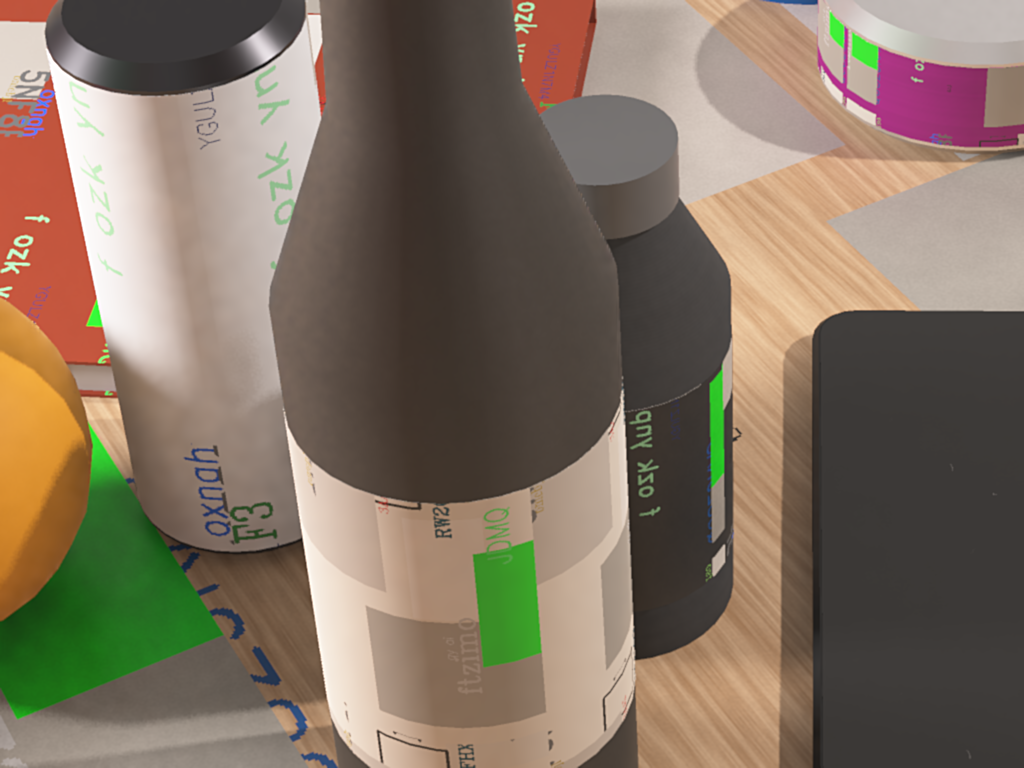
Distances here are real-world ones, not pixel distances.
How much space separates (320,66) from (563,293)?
31.4 centimetres

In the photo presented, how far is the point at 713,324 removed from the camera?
53.6 cm

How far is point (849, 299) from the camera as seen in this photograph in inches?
26.44

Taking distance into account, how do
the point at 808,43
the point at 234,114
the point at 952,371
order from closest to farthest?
1. the point at 234,114
2. the point at 952,371
3. the point at 808,43

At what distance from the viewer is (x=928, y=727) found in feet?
1.814

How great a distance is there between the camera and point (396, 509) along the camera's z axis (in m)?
0.459

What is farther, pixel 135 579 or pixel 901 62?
pixel 901 62

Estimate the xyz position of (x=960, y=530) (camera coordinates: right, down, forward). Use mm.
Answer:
(99, 32, 596)

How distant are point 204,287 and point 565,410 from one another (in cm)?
13.1

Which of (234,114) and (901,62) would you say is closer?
(234,114)

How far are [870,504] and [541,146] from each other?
0.630 ft

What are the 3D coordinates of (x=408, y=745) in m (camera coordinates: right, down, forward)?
(-0.019, 0.067, 0.499)

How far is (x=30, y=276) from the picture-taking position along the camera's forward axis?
680mm

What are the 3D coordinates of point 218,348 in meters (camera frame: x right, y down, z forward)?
(-0.062, -0.007, 0.570)

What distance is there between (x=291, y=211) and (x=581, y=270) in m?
0.126

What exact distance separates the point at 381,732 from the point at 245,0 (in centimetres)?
15.1

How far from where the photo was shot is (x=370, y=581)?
1.555 ft

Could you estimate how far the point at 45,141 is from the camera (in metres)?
0.724

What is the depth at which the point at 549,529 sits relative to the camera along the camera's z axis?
466mm

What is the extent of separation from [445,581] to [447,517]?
0.60 inches

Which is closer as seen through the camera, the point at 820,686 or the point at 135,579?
the point at 820,686

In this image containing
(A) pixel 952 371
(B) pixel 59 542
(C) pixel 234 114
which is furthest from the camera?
(A) pixel 952 371

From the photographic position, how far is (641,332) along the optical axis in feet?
1.732
